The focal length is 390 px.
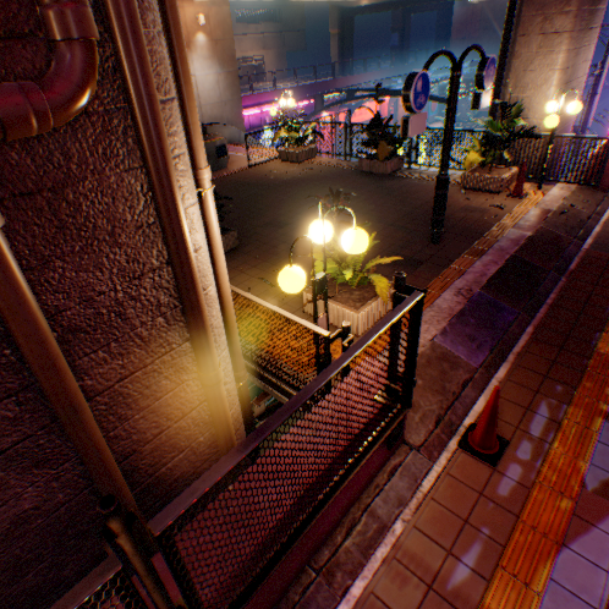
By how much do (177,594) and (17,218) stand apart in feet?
8.21

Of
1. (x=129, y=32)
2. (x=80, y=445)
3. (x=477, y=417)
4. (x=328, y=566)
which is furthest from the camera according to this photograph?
(x=477, y=417)

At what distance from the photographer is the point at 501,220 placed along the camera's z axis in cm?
885

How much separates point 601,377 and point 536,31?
9218 millimetres

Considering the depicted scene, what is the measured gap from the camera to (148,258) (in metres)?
2.97

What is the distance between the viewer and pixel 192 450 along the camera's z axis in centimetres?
413

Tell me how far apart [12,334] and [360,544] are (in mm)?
3257

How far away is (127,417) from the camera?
335 cm

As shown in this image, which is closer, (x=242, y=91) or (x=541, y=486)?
(x=541, y=486)

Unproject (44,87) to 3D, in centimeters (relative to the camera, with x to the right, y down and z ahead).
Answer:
(-134, -112, 189)

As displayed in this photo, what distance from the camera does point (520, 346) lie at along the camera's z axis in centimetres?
570

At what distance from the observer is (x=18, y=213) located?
2.22 meters

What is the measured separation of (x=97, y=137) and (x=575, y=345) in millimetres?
6239

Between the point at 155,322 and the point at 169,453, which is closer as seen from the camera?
the point at 155,322

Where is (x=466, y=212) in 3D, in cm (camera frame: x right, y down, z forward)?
(380, -221, 940)

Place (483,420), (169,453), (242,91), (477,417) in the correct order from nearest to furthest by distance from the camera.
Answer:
(169,453), (483,420), (477,417), (242,91)

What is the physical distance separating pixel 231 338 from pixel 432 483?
8.60 ft

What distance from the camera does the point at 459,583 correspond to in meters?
3.37

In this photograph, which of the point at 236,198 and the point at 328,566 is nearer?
the point at 328,566

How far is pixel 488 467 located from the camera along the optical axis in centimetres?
421

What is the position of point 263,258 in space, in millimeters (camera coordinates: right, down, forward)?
(-868, -970, 8030)

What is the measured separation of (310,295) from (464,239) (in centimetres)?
410

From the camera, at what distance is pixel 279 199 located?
11.0 m
